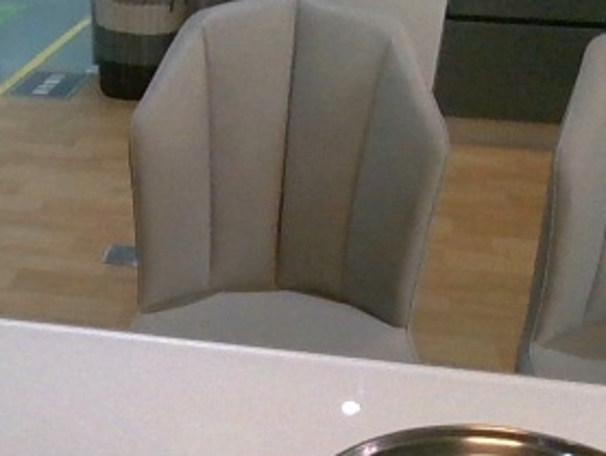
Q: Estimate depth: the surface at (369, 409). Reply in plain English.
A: It's 2.4 ft away.
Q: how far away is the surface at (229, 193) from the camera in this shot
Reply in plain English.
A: 4.8 ft.
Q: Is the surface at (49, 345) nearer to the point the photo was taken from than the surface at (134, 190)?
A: yep
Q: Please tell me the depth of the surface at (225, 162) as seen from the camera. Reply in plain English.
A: Its depth is about 4.7 ft.
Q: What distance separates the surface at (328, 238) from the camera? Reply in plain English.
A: That's 4.8 ft.
